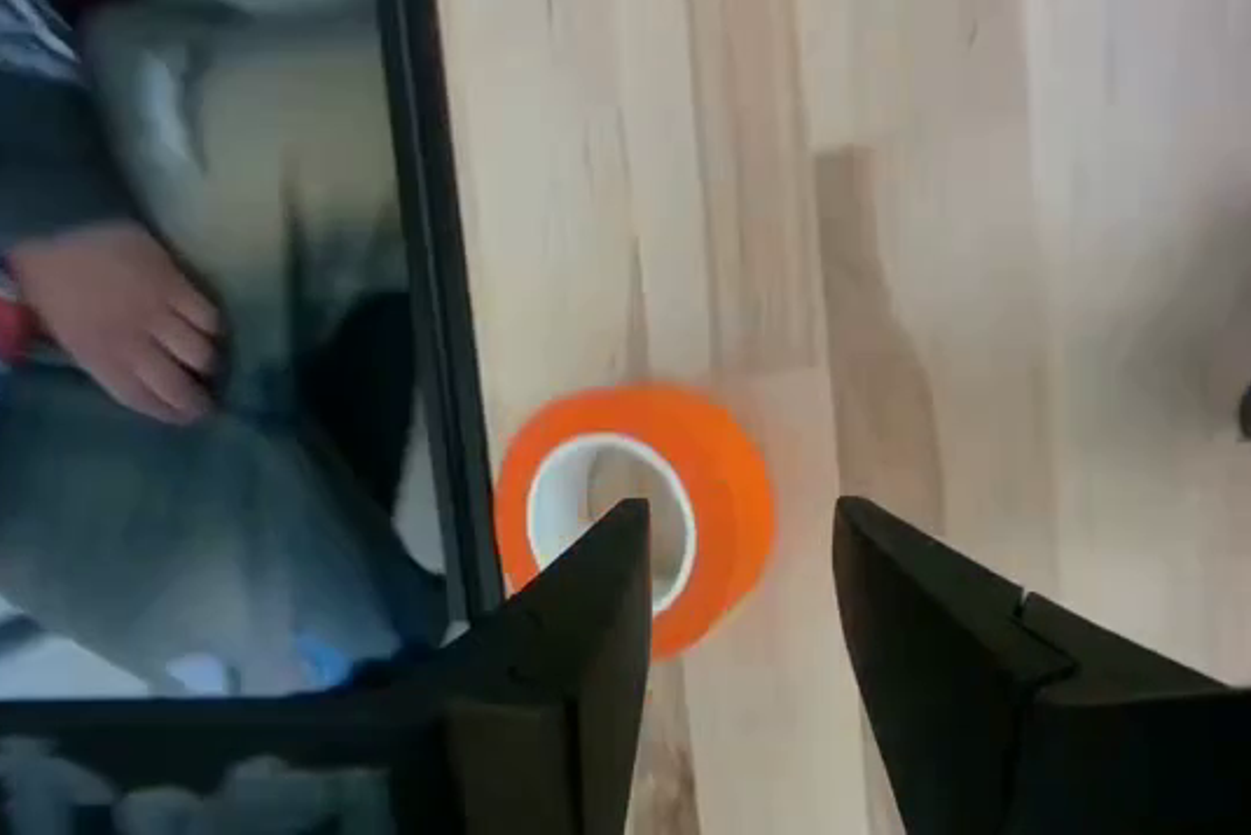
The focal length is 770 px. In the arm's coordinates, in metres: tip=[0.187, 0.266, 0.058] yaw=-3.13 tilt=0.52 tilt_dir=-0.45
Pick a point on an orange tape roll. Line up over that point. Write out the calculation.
Orange tape roll: pixel (733, 504)
Going straight down, the gripper lands at: (870, 463)
Error right in the picture ≈ -0.023 m
Error up in the picture ≈ -0.007 m
Picture right, in the arm's axes = (cos(yaw), sin(yaw)) = (cos(-3.13), sin(-3.13)) = (-1.000, -0.012)
Picture up, in the arm's axes = (-sin(yaw), cos(yaw)) = (0.012, -1.000)
Move = error right · picture right + error up · picture up = -0.023 · (-1.000, -0.012) + (-0.007) · (0.012, -1.000) = (0.023, 0.007) m
New position = tip + move = (0.187, 0.266) + (0.023, 0.007) = (0.210, 0.273) m
Length of the move = √(0.023² + 0.007²) = 0.024 m
Lined up before the move (within 0.02 m)? 0.024 ≥ 0.02, so no
